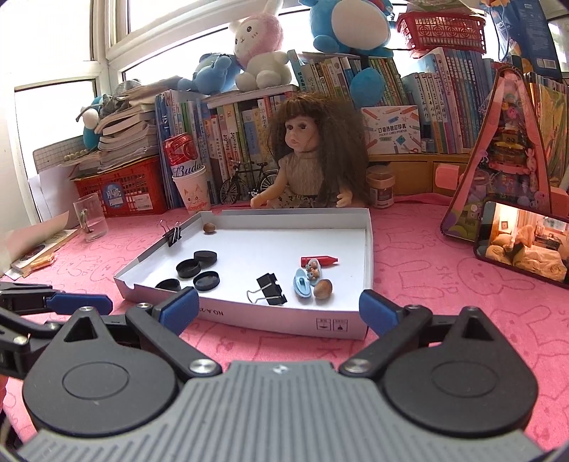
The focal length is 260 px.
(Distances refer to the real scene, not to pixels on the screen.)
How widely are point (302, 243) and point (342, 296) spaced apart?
0.440ft

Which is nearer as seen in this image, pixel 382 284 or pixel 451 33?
pixel 382 284

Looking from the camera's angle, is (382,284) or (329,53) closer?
(382,284)

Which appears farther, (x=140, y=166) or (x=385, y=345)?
(x=140, y=166)

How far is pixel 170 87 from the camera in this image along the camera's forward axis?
0.569 meters

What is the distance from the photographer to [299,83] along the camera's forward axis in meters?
0.510

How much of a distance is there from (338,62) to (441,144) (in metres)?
0.281

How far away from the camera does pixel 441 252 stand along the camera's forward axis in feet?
1.021

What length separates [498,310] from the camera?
0.635 ft

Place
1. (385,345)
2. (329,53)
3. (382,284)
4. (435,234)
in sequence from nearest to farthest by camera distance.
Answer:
1. (385,345)
2. (382,284)
3. (435,234)
4. (329,53)

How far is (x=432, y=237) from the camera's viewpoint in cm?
35.2

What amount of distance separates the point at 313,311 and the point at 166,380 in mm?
172

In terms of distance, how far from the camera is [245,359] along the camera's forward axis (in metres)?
0.209

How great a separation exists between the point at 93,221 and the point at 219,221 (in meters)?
0.347

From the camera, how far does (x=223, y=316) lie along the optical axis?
0.798 ft

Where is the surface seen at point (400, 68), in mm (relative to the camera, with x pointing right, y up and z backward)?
(275, 365, -489)

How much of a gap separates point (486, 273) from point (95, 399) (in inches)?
14.14

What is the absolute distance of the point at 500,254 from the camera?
0.252 metres

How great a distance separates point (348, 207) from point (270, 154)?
0.839 ft

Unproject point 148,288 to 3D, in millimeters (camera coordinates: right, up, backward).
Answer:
(-148, -69, -264)

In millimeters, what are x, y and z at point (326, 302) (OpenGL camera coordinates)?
(47, -79, -265)

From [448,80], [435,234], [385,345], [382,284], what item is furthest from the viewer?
[448,80]

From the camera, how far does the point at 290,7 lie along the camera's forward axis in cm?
53.7
